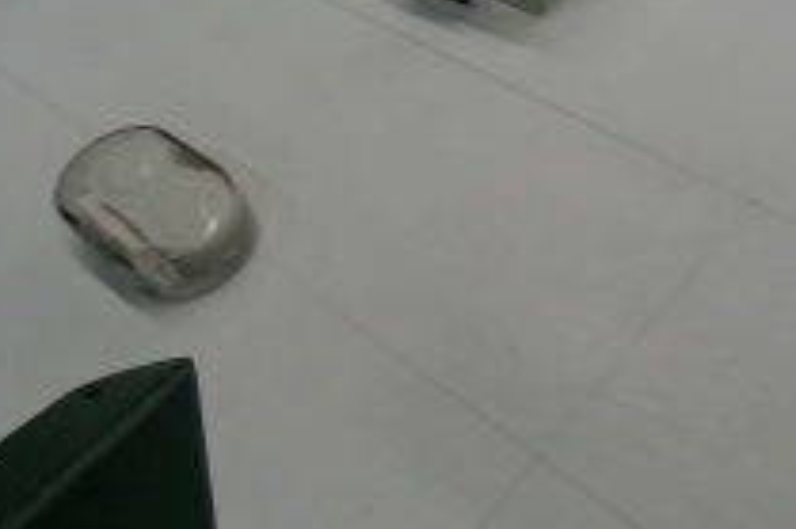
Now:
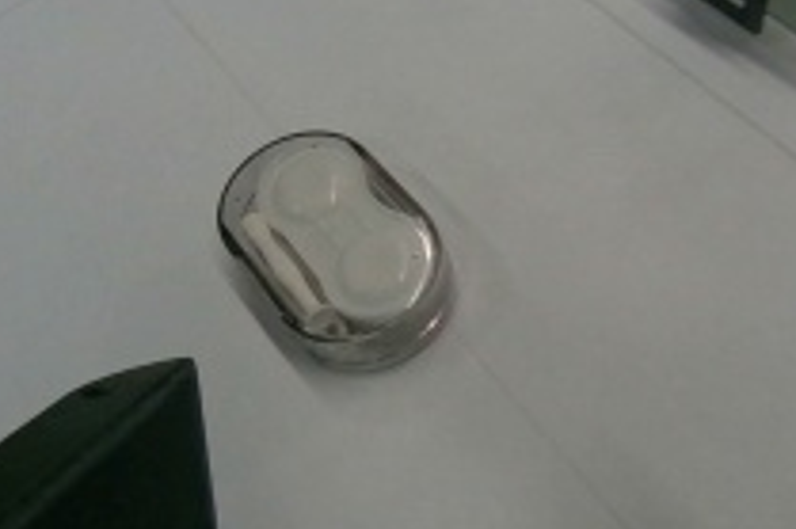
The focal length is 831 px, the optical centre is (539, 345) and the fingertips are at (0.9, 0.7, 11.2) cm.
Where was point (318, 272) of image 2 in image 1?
[140, 224]
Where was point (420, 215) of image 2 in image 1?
[216, 169]
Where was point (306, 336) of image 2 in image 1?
[137, 275]
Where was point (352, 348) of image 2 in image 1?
[176, 279]
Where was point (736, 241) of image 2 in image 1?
[472, 151]
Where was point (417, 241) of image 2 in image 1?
[214, 186]
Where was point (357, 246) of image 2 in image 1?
[169, 200]
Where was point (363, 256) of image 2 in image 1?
[174, 206]
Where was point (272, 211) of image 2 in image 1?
[99, 190]
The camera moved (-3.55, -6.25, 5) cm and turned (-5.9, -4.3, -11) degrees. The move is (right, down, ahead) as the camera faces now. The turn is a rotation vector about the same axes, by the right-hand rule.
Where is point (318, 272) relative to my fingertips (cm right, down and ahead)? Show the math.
Match in image 1: (140, 224)
Lens distortion: small
Without the rotation = (140, 224) rotated by (5.9, 4.3, 11) degrees = (243, 72)
Disparity in y = 72 - 272 = -200 px
Pixels from centre = 72 - 345 = -273 px
Depth = (focal length · move down - pixels from centre · move ahead) / disparity = (831 · (-6.25) - (-273) · 5) / (-200) = (-5193.75 - (-1365)) / (-200) = -3828.75 / (-200) = 19.1 cm
Right of the camera = (x - centre x) · depth / focal length = (318 - 539) · 19.1 / 831 = -5.1 cm
Down from the camera = (y - centre y) · depth / focal length = (272 - 345) · 19.1 / 831 = -1.7 cm
Offset = (right, down, depth) - fingertips = (-5.1, -1.7, 19.1) - (0.9, 0.7, 11.2) = (-6.0, -2.4, 7.9) cm
Would the fingertips close on that exact spot? no
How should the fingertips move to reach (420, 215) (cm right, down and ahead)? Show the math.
Match in image 1: (216, 169)
Lens distortion: small
Without the rotation = (216, 169) rotated by (5.9, 4.3, 11) degrees = (324, 30)
Disparity in y = 30 - 215 = -185 px
Pixels from centre = 30 - 345 = -315 px
Depth = (focal length · move down - pixels from centre · move ahead) / disparity = (831 · (-6.25) - (-315) · 5) / (-185) = (-5193.75 - (-1575)) / (-185) = -3618.75 / (-185) = 19.6 cm
Right of the camera = (x - centre x) · depth / focal length = (420 - 539) · 19.6 / 831 = -2.8 cm
Down from the camera = (y - centre y) · depth / focal length = (215 - 345) · 19.6 / 831 = -3.1 cm
Offset = (right, down, depth) - fingertips = (-2.8, -3.1, 19.6) - (0.9, 0.7, 11.2) = (-3.7, -3.8, 8.4) cm
Would the fingertips close on that exact spot? no
